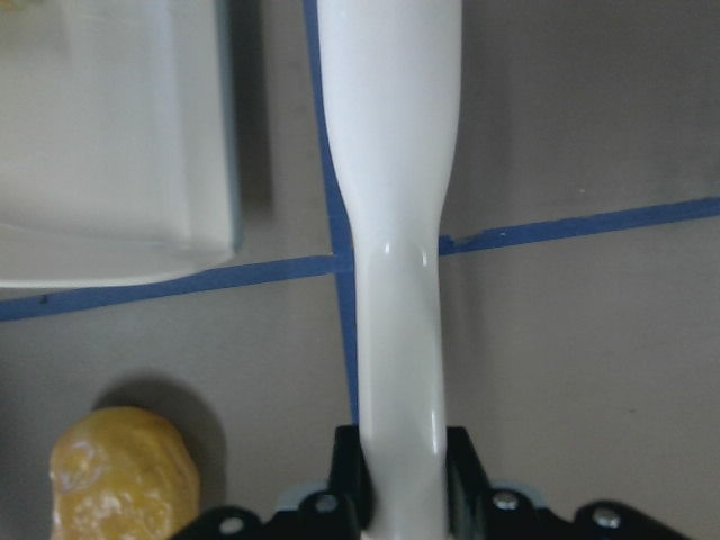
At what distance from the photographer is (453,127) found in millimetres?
143

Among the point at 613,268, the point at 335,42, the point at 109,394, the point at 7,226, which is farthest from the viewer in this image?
the point at 613,268

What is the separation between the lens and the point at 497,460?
28.9cm

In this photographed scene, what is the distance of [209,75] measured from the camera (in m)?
0.225

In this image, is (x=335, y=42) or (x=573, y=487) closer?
(x=335, y=42)

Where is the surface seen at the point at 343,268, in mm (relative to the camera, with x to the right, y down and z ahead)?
(-11, 1, 255)

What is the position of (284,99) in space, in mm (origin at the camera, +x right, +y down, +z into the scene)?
(-38, -76, 236)

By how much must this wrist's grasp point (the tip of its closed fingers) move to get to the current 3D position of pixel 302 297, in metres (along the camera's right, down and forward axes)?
(-0.043, -0.045, 0.096)

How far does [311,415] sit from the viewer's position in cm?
26.8

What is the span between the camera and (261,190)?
0.797 ft

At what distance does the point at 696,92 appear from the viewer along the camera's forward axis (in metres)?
0.262

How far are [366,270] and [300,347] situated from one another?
0.132m

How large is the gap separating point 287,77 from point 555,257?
0.523 feet

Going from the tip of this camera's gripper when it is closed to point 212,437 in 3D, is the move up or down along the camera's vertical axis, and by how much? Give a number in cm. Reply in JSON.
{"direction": "down", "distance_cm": 2.7}

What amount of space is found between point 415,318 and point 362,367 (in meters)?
0.019

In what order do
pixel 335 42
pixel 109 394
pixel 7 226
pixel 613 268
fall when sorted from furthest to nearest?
1. pixel 613 268
2. pixel 109 394
3. pixel 7 226
4. pixel 335 42

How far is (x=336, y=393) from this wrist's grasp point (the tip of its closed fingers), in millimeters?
111

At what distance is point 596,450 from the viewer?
0.296 meters

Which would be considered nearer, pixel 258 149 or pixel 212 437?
pixel 258 149

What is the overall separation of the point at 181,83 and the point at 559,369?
0.236m

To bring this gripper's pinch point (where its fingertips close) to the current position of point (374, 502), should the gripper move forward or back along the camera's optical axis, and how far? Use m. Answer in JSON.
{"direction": "back", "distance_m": 0.027}

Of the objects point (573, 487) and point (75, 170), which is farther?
point (573, 487)

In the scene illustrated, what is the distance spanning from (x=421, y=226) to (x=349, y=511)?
7.0 cm

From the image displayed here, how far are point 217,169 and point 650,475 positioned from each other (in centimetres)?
29.5

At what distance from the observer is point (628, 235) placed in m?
0.272

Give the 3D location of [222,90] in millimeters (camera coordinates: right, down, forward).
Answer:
(-63, -77, 227)

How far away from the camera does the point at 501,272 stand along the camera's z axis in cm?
26.7
